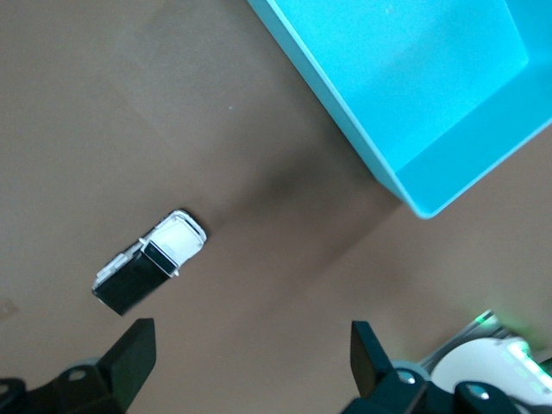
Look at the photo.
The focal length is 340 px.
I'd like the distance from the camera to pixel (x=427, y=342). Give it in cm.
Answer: 49.6 cm
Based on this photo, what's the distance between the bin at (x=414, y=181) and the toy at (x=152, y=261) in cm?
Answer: 29.1 cm
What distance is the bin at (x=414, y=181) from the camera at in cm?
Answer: 36.2 cm
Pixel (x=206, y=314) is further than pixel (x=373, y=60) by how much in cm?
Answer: 6.7 cm
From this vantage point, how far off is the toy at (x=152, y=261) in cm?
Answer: 34.3 cm
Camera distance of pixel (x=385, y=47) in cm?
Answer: 35.4 cm
